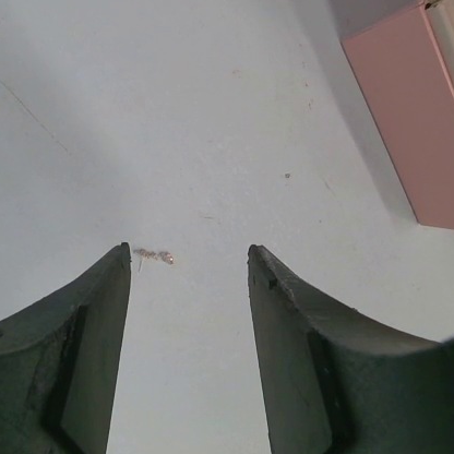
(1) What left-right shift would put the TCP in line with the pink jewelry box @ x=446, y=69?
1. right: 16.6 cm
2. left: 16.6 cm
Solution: 1
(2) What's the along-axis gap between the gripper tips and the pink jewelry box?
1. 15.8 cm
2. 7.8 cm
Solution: 1
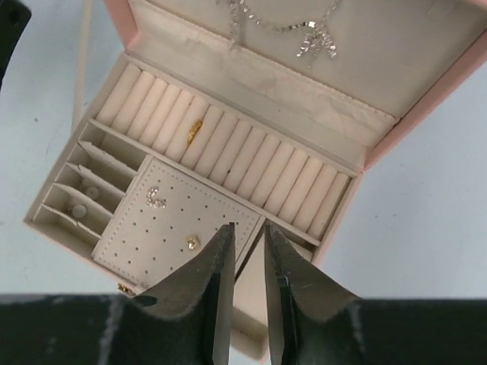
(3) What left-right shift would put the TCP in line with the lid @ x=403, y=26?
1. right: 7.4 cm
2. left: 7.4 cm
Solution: 1
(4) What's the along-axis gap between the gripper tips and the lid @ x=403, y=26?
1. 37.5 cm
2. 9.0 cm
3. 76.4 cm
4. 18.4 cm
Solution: 2
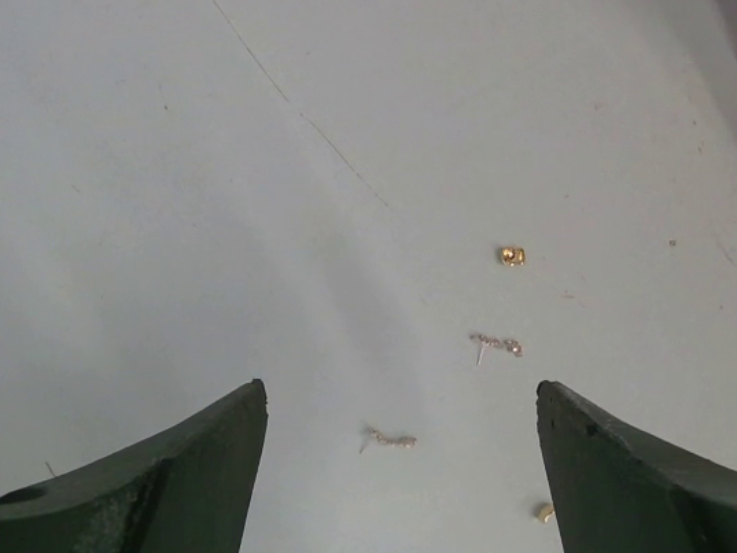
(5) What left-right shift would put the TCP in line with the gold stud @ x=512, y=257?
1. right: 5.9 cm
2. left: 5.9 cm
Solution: 1
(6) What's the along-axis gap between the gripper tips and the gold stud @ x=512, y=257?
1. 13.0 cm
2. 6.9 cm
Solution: 1
